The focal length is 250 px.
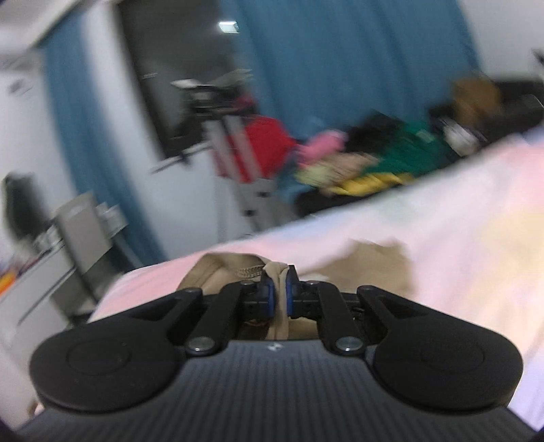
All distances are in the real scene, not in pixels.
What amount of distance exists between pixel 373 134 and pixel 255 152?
56.0 cm

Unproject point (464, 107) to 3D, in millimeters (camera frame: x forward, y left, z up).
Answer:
(1044, -1067, 589)

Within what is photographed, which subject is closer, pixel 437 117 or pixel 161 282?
pixel 161 282

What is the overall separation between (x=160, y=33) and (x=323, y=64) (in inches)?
45.53

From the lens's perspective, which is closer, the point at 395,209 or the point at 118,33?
the point at 395,209

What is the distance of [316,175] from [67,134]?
1785mm

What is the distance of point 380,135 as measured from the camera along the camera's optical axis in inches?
41.77

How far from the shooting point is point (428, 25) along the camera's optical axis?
41.44 inches

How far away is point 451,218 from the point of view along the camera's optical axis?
1.045ft

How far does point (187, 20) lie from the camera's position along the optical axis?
50.11 inches

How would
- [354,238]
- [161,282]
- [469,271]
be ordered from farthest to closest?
[161,282]
[354,238]
[469,271]

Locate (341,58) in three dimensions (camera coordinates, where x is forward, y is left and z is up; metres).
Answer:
(1.220, -0.375, 0.872)

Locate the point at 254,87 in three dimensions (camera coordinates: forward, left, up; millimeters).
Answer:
(1237, 112, 665)

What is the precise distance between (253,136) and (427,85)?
113.5cm

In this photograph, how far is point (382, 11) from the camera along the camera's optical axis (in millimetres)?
1049

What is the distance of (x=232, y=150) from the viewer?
1.133 metres

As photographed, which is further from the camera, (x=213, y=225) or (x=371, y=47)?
(x=213, y=225)

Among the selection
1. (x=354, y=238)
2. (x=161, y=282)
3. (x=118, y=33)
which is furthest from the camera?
(x=118, y=33)

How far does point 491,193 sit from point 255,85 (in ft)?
4.016

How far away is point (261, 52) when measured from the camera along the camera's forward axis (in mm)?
1197

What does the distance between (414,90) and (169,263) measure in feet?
5.028

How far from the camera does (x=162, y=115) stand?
1.531 meters

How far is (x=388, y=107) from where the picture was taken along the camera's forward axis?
51.33 inches
